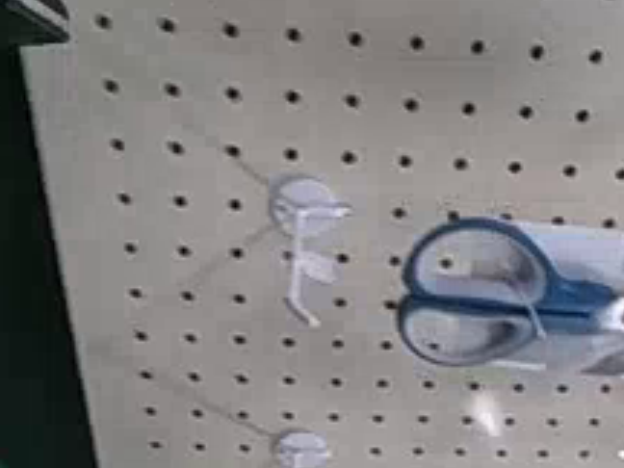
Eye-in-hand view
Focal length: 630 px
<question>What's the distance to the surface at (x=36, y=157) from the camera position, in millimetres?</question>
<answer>Approx. 348 mm</answer>
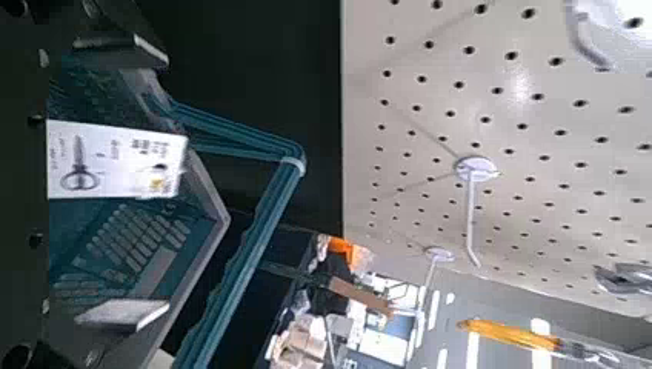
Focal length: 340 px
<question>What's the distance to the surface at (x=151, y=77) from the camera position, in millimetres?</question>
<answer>Approx. 230 mm</answer>
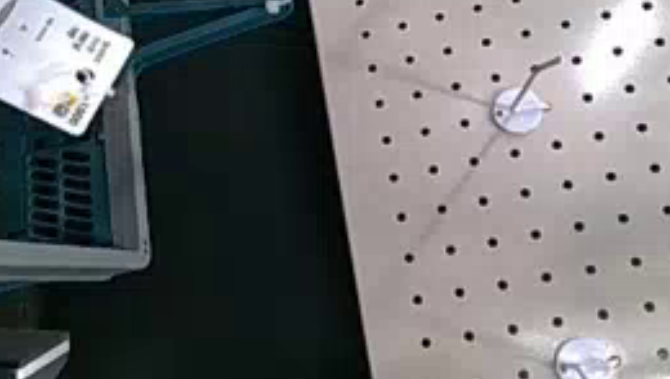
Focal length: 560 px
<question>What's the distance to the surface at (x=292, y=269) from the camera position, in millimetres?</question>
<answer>Approx. 425 mm</answer>
